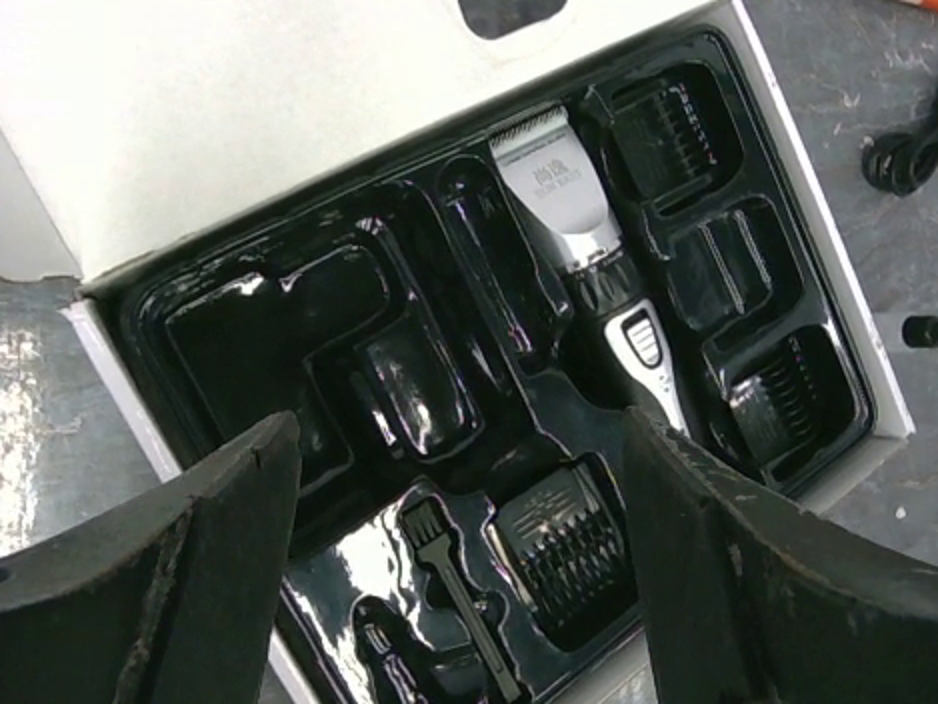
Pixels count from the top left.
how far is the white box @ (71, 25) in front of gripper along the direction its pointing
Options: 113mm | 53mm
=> 113mm
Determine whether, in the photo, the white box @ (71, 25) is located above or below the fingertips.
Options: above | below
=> above
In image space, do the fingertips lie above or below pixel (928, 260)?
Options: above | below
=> below
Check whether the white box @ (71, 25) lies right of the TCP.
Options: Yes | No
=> No
